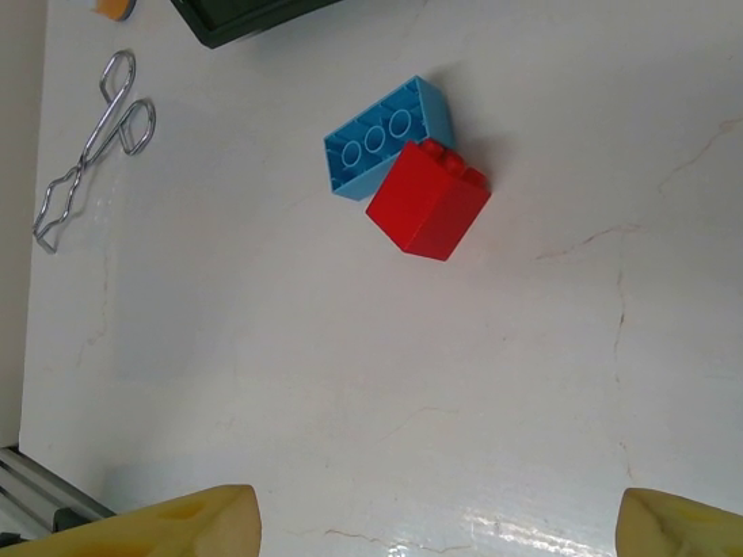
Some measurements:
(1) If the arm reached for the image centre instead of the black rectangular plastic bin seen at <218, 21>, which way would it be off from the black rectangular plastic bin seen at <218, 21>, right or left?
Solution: right
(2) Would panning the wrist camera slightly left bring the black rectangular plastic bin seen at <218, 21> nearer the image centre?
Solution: yes
